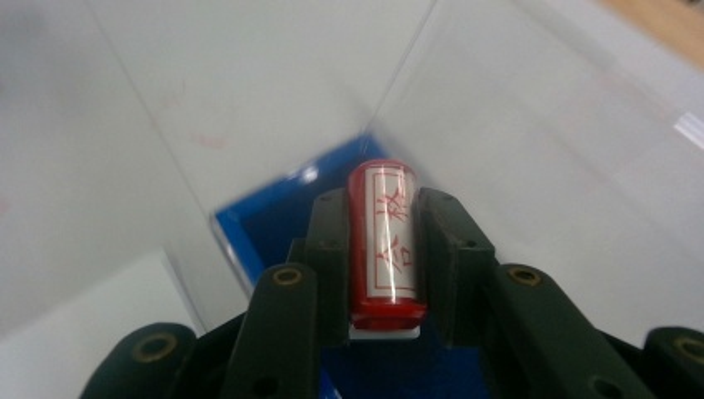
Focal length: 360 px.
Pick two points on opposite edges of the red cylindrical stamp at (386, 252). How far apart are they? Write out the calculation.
True span ≈ 4.5 cm
Edge pixels: (384, 160), (389, 329)
Apparent span = √((389 − 384)² + (329 − 160)²) = 169 px
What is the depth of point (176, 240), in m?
0.169
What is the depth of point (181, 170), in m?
0.185
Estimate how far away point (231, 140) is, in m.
0.194
